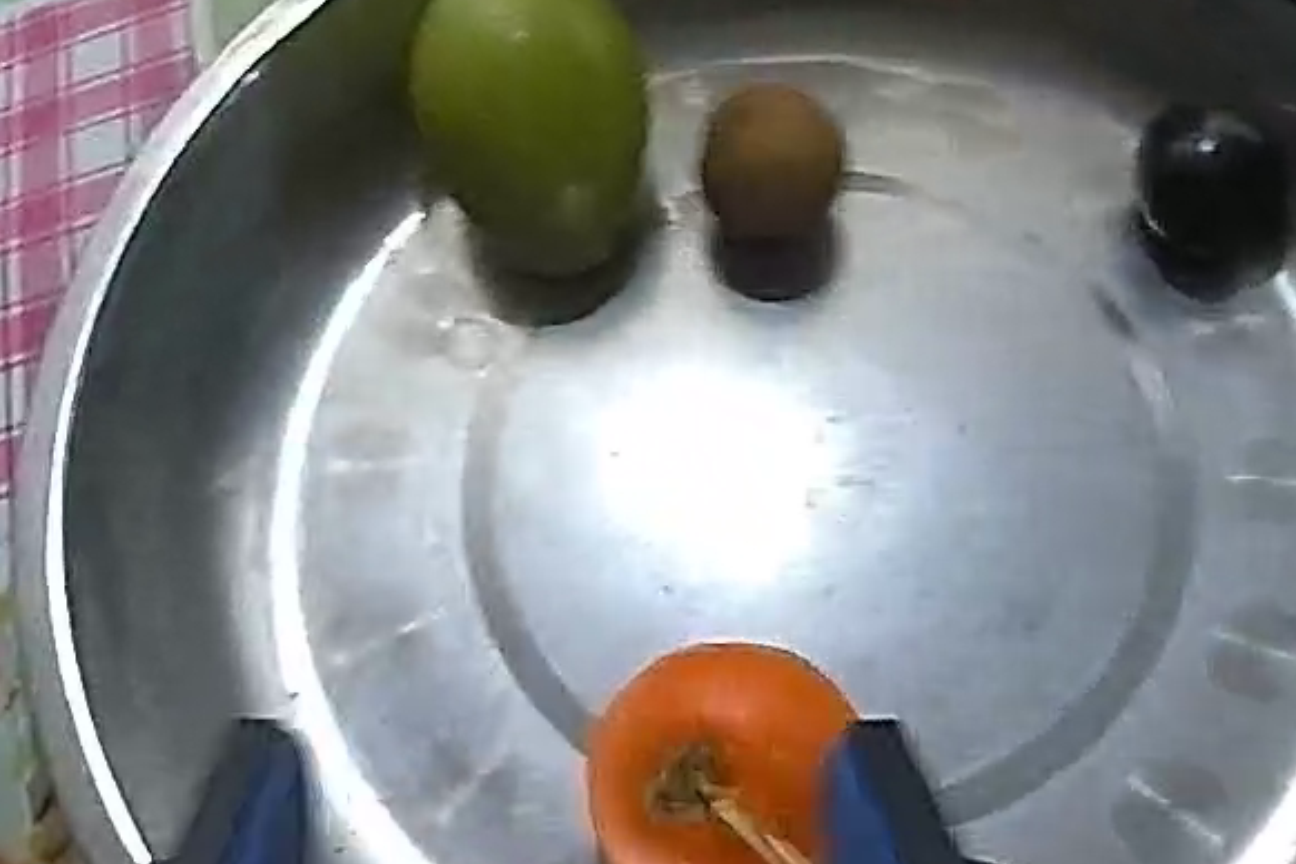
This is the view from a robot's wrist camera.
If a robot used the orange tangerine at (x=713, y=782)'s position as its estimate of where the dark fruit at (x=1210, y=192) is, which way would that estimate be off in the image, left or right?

left

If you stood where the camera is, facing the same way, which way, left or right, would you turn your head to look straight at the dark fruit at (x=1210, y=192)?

right

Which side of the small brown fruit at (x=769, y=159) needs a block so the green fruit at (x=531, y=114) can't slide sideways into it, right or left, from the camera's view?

left

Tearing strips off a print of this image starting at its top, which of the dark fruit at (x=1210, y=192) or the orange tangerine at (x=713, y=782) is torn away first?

the dark fruit

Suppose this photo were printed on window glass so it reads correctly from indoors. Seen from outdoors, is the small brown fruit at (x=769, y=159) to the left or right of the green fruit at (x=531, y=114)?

left

